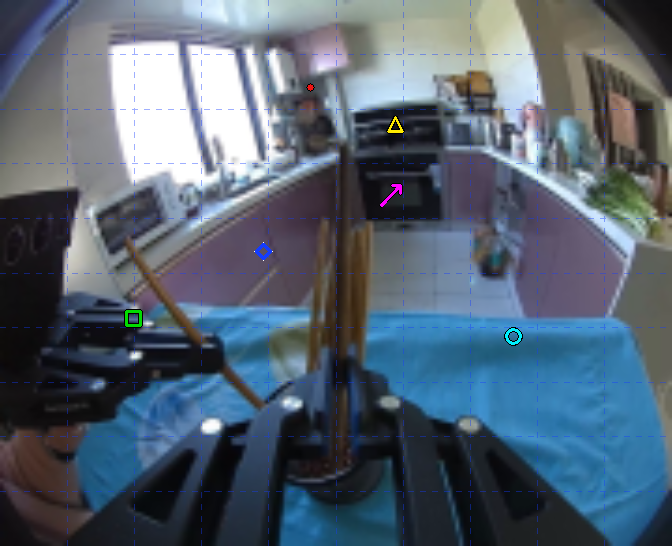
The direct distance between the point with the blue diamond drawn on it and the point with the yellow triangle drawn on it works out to 1.9 m.
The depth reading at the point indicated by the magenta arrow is 2.1 m.
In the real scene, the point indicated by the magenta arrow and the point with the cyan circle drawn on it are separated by 2.2 m, point to point.
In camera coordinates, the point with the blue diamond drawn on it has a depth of 1.2 m.
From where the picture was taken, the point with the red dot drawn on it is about 2.2 m away.
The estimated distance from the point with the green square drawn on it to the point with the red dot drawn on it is 3.0 m.
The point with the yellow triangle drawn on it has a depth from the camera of 2.0 m.
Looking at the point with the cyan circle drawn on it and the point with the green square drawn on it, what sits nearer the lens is the point with the green square drawn on it.
